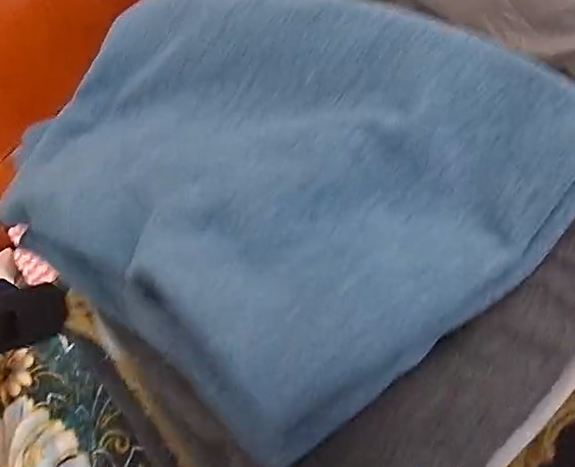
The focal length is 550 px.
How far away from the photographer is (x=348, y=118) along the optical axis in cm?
16.6

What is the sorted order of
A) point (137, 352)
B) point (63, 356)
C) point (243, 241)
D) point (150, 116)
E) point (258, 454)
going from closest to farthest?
point (258, 454), point (243, 241), point (137, 352), point (150, 116), point (63, 356)

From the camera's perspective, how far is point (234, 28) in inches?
8.22

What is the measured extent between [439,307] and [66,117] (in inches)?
7.75

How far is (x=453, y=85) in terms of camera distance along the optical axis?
0.164m

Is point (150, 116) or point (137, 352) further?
point (150, 116)

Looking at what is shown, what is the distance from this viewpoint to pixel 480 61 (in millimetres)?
166

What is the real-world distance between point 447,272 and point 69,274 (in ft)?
0.490

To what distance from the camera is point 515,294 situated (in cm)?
15.0

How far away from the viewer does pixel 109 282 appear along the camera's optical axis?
18.1 cm

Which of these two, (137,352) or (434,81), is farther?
(137,352)

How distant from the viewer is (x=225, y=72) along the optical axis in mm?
208

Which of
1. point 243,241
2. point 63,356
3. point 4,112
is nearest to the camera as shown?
point 243,241

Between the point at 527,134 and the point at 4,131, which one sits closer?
the point at 527,134

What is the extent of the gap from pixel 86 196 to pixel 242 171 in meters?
0.062

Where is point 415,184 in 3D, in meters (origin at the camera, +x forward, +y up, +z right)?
(0.159, 0.015, 0.038)

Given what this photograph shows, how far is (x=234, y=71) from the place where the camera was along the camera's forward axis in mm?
206

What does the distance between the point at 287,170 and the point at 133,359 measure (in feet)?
0.311

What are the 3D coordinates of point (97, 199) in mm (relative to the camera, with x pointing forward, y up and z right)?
(181, 14, -65)

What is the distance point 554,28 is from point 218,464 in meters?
0.452

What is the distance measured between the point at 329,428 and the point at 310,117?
9.8cm

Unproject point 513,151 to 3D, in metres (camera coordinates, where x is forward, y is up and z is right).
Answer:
(0.155, 0.027, 0.068)

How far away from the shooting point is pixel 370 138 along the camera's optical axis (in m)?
0.160
